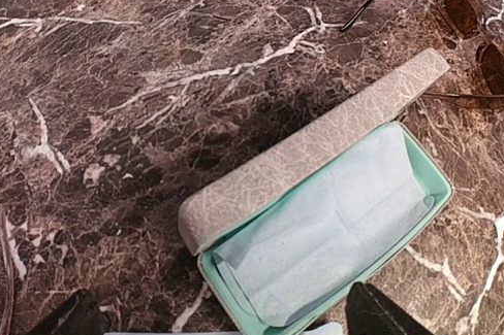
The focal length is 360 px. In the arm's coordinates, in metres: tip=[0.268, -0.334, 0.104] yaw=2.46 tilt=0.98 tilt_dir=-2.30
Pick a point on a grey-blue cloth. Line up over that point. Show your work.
Grey-blue cloth: pixel (337, 223)
Going straight down, the gripper lands at: (213, 314)
Gap right in the picture ≈ 0.072 m
Gap up in the picture ≈ 0.048 m
Picture right, in the arm's axes = (cos(yaw), sin(yaw)) = (cos(2.46), sin(2.46)) = (-0.777, 0.630)
Picture up, in the arm's axes = (-sin(yaw), cos(yaw)) = (-0.630, -0.777)
Move = gap right · picture right + gap up · picture up = 0.072 · (-0.777, 0.630) + 0.048 · (-0.630, -0.777) = (-0.086, 0.008) m
Target = tip + move = (0.268, -0.334) + (-0.086, 0.008) = (0.182, -0.326) m
Length of the move = √((-0.086)² + 0.008²) = 0.086 m
Already lined up (within 0.02 m)? 0.086 ≥ 0.02, so no
